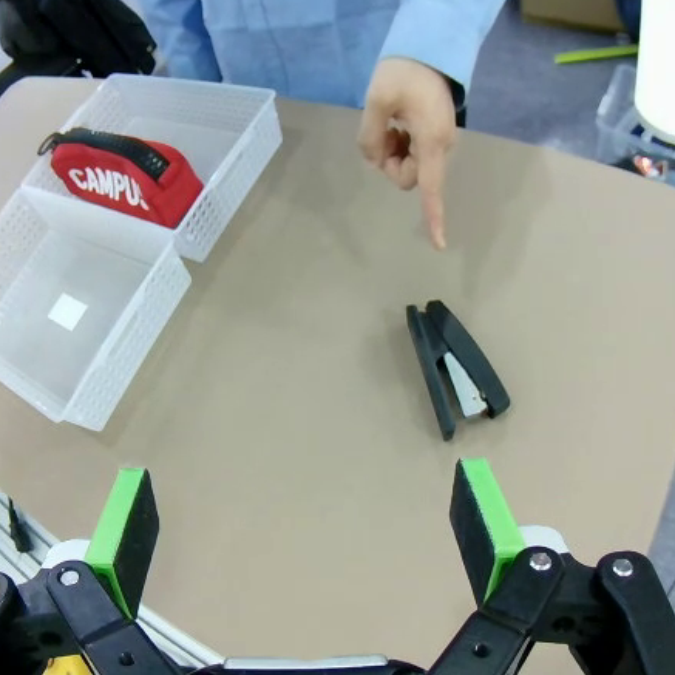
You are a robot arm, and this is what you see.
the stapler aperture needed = 5.2 cm
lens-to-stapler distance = 46.5 cm
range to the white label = 63.4 cm
